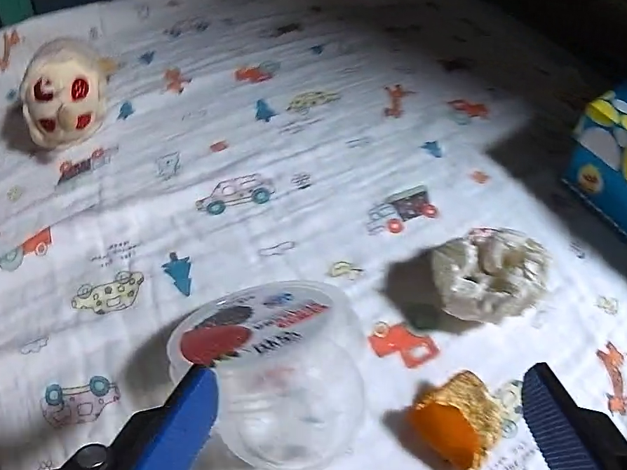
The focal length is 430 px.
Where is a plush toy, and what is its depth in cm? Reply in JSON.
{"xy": [65, 75], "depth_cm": 25.1}
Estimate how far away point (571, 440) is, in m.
0.083
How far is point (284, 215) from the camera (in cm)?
28.3
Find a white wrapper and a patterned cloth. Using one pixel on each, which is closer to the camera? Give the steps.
White wrapper: at (490, 274), depth ≈ 23.1 cm
Patterned cloth: at (393, 116), depth ≈ 35.8 cm
Compare the depths: 23.1 < 35.8
Closer: white wrapper
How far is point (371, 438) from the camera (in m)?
0.209
